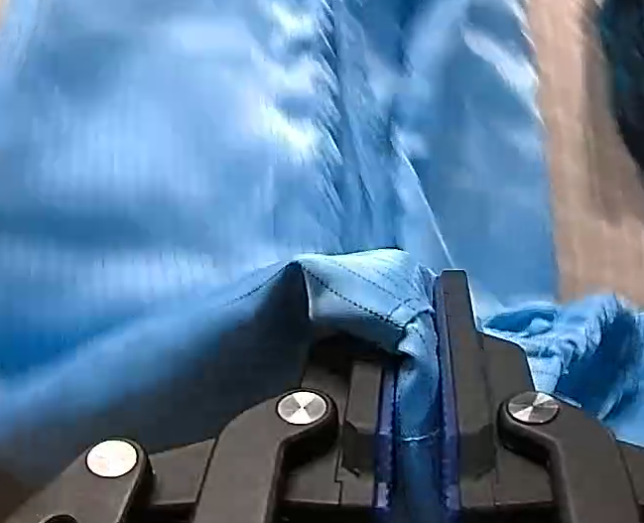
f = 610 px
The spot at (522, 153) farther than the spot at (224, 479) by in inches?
About 9.9 inches.
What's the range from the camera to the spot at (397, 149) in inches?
About 10.5 inches.
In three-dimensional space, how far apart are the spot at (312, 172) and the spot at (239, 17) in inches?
About 2.7 inches.
